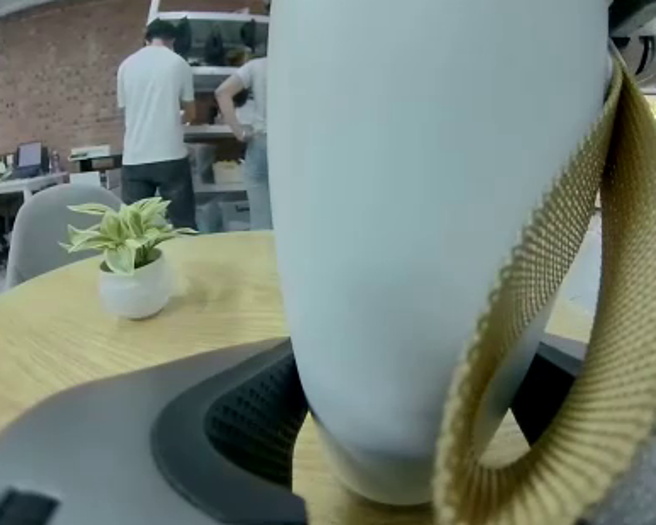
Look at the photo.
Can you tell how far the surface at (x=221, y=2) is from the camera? 1.952 m
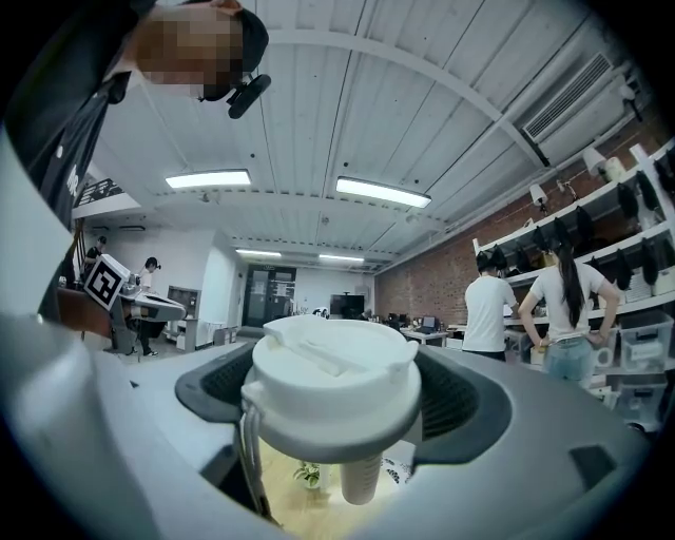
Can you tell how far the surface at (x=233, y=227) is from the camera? 3.730 m
